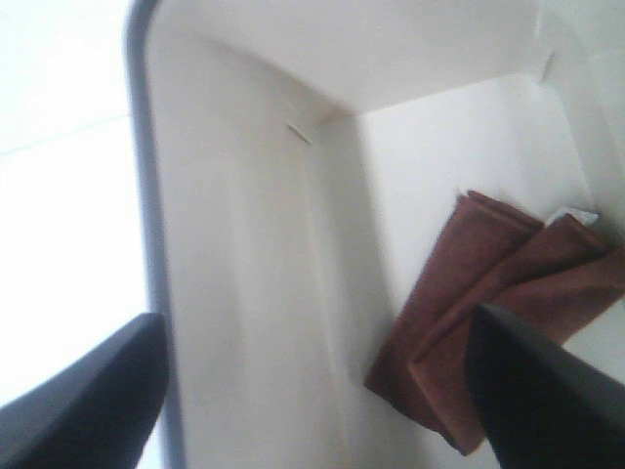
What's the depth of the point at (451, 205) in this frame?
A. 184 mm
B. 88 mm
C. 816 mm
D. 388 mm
D
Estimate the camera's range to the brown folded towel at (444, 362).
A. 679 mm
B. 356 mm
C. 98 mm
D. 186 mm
B
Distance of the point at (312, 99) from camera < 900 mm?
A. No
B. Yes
B
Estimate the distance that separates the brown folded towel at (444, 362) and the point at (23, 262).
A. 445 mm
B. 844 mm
A
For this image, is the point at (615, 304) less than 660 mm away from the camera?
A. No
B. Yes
B
